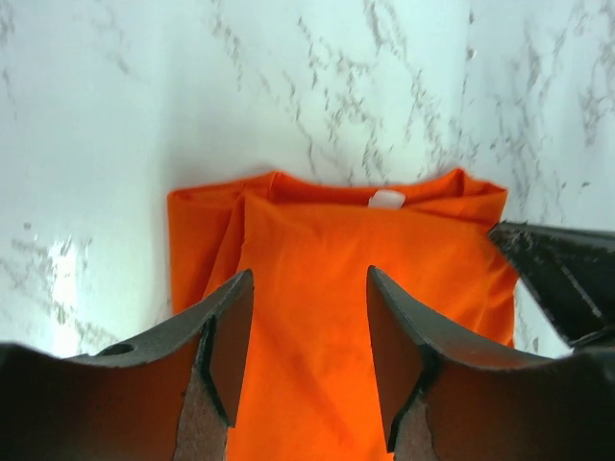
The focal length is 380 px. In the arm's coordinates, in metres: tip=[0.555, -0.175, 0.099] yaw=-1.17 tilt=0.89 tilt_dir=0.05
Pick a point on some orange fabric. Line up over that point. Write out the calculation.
Orange fabric: pixel (310, 239)
Spot straight below the gripper: (277, 265)
Error right in the image ~ 0.017 m
Error up in the image ~ 0.012 m
Image right, in the arm's axes = (cos(yaw), sin(yaw)) = (cos(-1.17), sin(-1.17)) = (0.390, -0.921)
Image up, in the arm's axes = (-sin(yaw), cos(yaw)) = (0.921, 0.390)
Move = error right * image right + error up * image up = 0.017 * (0.390, -0.921) + 0.012 * (0.921, 0.390) = (0.018, -0.011) m
Target = tip + move = (0.555, -0.175) + (0.018, -0.011) = (0.573, -0.186) m
Distance to move = sqrt(0.018**2 + (-0.011)**2) = 0.021 m
Lined up to begin with (within 0.02 m)? 0.021 >= 0.02, so no
